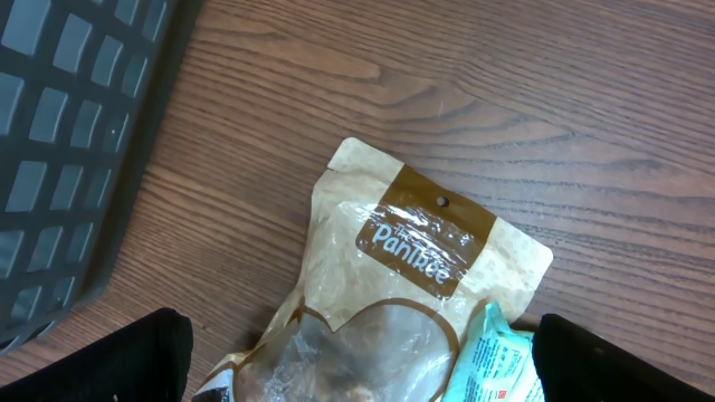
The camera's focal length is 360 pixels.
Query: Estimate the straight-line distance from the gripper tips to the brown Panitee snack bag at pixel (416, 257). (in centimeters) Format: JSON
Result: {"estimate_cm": 13.4}
